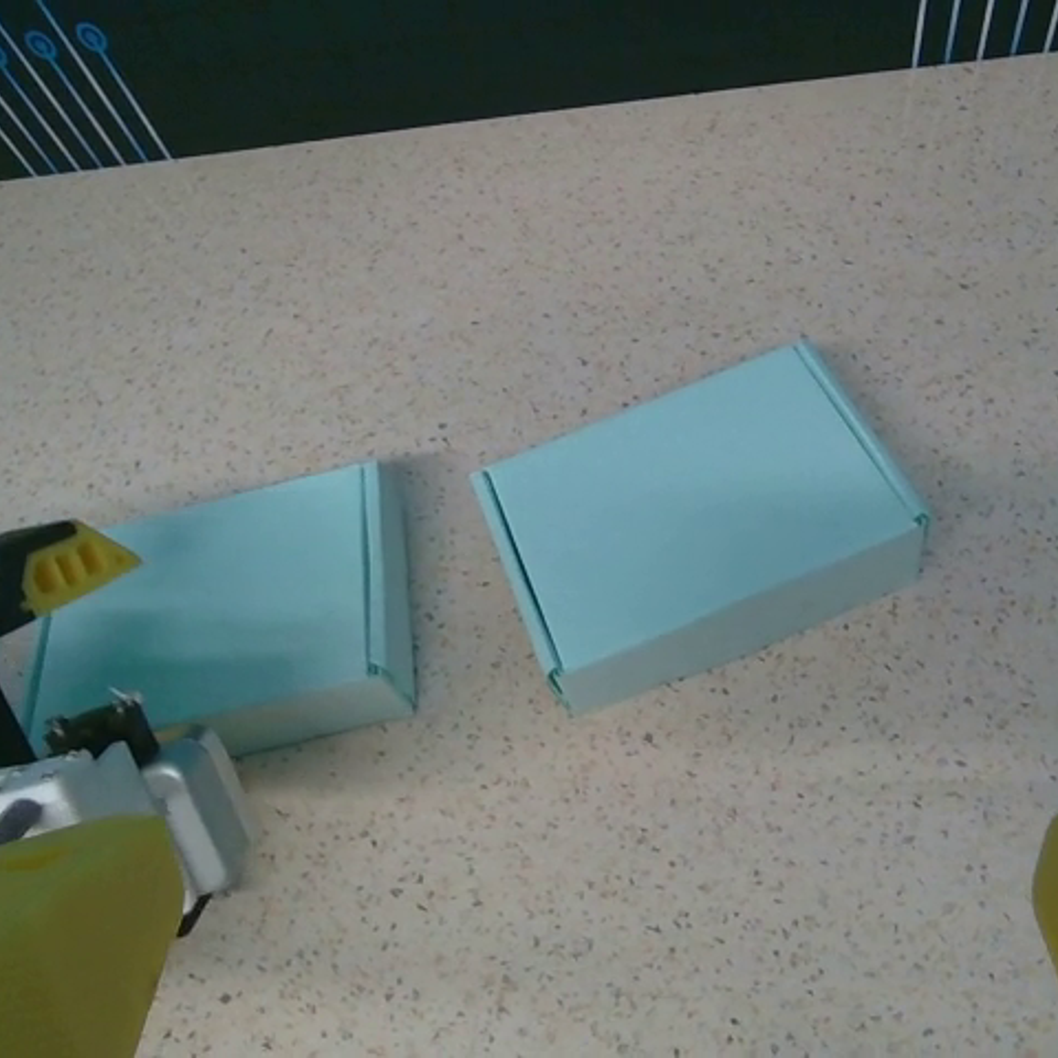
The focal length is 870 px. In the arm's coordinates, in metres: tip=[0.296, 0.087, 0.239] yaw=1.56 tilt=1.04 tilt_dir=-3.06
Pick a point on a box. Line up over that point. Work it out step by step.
Box: at (732, 512)
Going straight down, the gripper lands at: (717, 1012)
Offset right in the image: about 0.021 m
Offset up in the image: about 0.165 m
Image right, in the arm's axes = (cos(yaw), sin(yaw)) = (cos(1.56), sin(1.56)) = (0.011, 1.000)
Image up, in the arm's axes = (-sin(yaw), cos(yaw)) = (-1.000, 0.011)
Move = offset right * image right + offset up * image up = 0.021 * (0.011, 1.000) + 0.165 * (-1.000, 0.011) = (-0.165, 0.023) m
New position = tip + move = (0.296, 0.087) + (-0.165, 0.023) = (0.131, 0.110) m
Length of the move = sqrt((-0.165)^2 + 0.023^2) = 0.167 m
Lined up to begin with (within 0.02 m)? 0.167 >= 0.02, so no
